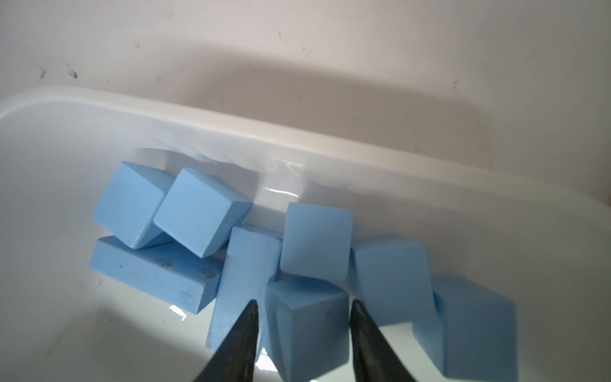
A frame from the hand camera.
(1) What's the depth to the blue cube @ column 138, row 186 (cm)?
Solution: The z-distance from the camera to the blue cube @ column 138, row 186 is 10.5cm.
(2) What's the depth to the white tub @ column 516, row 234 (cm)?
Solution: The z-distance from the camera to the white tub @ column 516, row 234 is 11.8cm.
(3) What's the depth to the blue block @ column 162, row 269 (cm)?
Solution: The z-distance from the camera to the blue block @ column 162, row 269 is 10.1cm.
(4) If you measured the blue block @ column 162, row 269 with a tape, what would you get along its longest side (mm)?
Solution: The maximum extent of the blue block @ column 162, row 269 is roughly 63mm.
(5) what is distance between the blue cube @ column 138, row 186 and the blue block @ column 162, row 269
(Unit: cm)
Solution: The distance separating the blue cube @ column 138, row 186 and the blue block @ column 162, row 269 is roughly 3.9cm.
